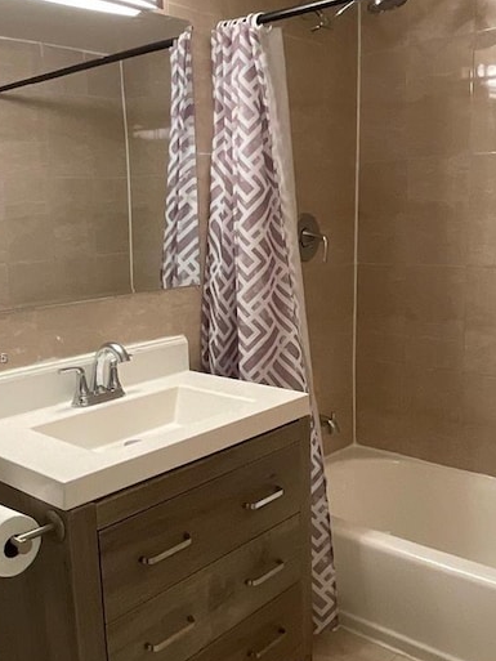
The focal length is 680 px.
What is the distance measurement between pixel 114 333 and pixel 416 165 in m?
1.41

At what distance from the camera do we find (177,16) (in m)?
2.03

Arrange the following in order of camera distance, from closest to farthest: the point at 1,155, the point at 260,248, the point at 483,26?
the point at 1,155, the point at 260,248, the point at 483,26

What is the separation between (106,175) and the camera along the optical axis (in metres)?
1.93

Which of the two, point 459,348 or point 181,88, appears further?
point 459,348

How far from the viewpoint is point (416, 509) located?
2767mm

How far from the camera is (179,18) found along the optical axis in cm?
203

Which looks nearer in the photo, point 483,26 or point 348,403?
point 483,26

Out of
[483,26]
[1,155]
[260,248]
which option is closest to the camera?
[1,155]

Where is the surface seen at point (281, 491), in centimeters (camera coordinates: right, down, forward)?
(9, 42, 177)

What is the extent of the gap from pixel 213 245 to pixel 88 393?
0.63 metres

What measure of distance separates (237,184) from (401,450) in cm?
144

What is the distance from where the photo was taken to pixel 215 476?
1.57 metres

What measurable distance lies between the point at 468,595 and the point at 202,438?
38.9 inches

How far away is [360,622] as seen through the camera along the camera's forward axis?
2.20 metres

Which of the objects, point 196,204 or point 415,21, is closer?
point 196,204

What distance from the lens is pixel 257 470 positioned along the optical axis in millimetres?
1691

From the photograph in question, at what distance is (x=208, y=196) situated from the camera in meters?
2.18

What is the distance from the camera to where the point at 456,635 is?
1.98m

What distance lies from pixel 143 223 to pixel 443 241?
3.98 feet

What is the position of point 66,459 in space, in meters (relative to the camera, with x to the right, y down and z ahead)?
(-0.37, 0.26, 1.38)

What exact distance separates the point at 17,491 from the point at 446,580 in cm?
127

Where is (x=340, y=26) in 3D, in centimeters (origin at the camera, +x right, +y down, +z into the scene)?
(36, -116, 266)
